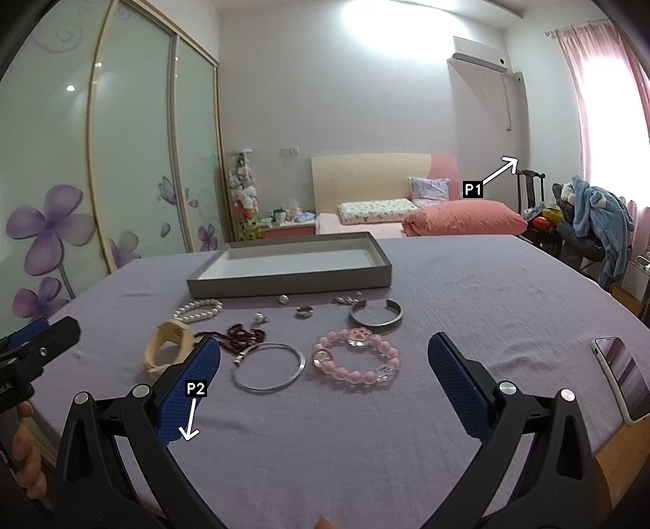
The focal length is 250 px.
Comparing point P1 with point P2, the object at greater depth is point P1.
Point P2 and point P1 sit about 136.5 inches from each other.
